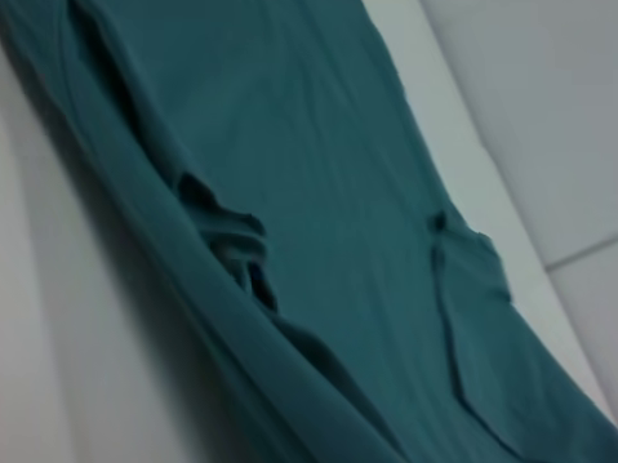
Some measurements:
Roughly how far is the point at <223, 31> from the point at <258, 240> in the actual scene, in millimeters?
140 mm

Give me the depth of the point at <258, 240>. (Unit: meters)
0.365 m

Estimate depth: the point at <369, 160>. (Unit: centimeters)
55.2 cm

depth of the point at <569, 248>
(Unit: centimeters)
98.3 cm

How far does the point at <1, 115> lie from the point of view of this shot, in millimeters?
257 mm

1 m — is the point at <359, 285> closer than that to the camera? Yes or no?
yes

